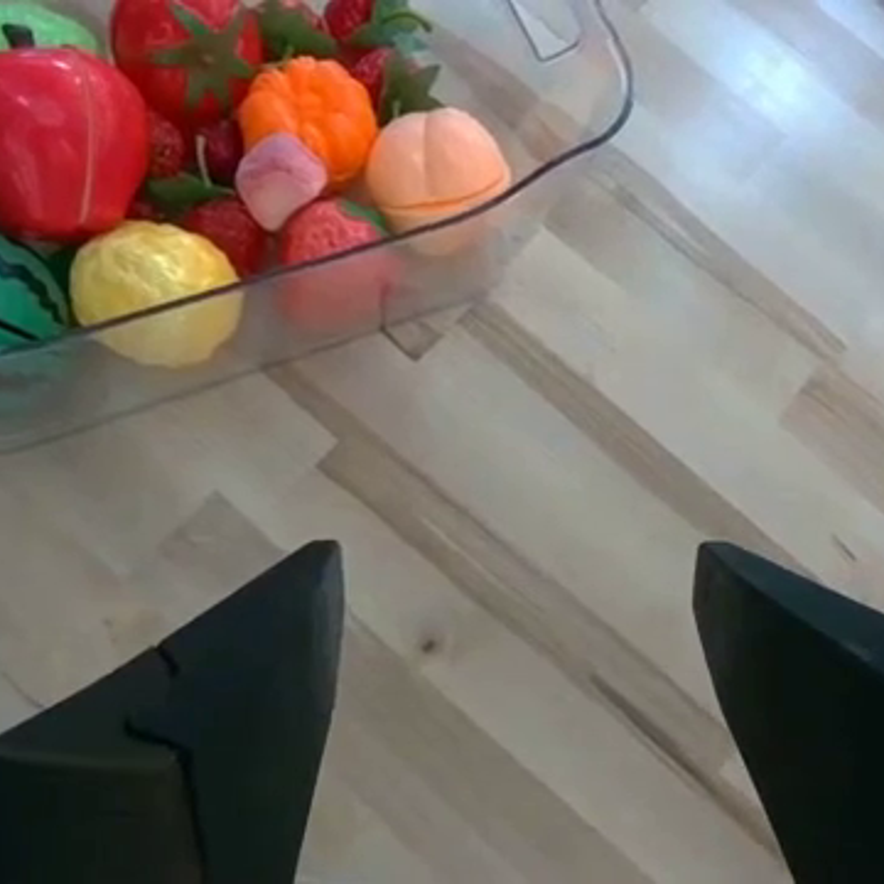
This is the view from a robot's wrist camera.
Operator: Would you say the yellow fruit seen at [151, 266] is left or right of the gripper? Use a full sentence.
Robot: With the gripper as reference, the yellow fruit seen at [151, 266] sits to the left.
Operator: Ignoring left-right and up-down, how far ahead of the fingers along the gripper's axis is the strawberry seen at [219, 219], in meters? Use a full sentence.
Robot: Depth-wise, along the approach, the strawberry seen at [219, 219] lies in front of the fingers by 0.199 meters.
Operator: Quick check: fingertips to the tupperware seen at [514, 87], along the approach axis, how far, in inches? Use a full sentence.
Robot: Along the gripper's pointing direction, the tupperware seen at [514, 87] lies ahead of the fingertips by 12.0 inches.
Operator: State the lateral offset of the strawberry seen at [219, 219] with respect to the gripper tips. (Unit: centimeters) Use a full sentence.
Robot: The sideways correction needed to align the end effector with the strawberry seen at [219, 219] is 10.0 centimeters to the left.
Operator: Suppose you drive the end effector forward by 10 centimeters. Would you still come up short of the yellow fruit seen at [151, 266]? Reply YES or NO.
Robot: YES
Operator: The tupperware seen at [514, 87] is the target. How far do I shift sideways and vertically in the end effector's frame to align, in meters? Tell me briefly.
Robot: You'd move 0.010 meters to the right and 0.079 meters up.
